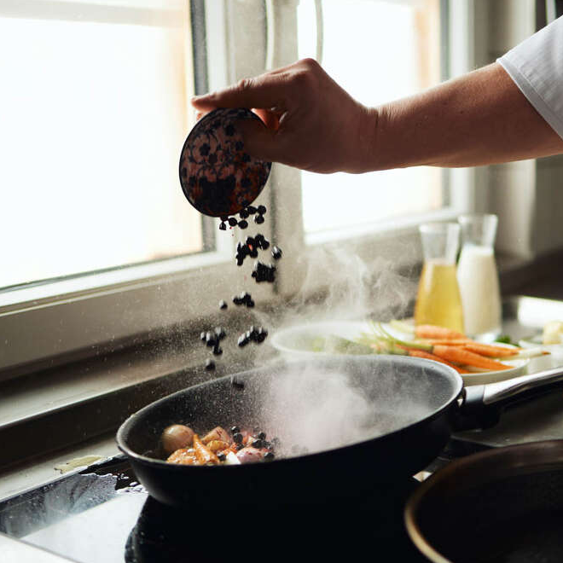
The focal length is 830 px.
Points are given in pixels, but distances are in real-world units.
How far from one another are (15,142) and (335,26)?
3.01 ft

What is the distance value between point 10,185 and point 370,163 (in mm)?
590

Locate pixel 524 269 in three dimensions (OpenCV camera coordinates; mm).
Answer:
(691, -33, 2362)

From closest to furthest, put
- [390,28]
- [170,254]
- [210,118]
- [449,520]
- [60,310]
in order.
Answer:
1. [449,520]
2. [210,118]
3. [60,310]
4. [170,254]
5. [390,28]

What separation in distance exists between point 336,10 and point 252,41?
0.44 m

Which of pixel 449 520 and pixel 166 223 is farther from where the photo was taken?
pixel 166 223

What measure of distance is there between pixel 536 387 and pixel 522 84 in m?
0.38

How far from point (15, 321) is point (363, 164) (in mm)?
566

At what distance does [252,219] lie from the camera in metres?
1.56

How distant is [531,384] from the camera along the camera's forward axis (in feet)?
3.09

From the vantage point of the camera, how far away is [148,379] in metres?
1.27

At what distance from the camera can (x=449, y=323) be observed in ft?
5.42

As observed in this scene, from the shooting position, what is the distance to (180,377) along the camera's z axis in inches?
50.8

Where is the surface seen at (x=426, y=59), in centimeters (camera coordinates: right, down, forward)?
(40, -61, 228)

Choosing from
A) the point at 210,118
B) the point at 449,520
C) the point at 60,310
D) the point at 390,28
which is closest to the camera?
the point at 449,520

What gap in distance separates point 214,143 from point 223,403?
331 mm

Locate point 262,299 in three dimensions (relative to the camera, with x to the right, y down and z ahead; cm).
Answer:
(-4, 4, 164)

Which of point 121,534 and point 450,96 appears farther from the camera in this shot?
point 450,96

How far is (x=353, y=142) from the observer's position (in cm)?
107

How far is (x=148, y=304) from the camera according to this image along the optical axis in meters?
1.39

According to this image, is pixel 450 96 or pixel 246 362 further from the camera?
pixel 246 362

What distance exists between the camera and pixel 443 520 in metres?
0.76

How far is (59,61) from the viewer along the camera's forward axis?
137 cm
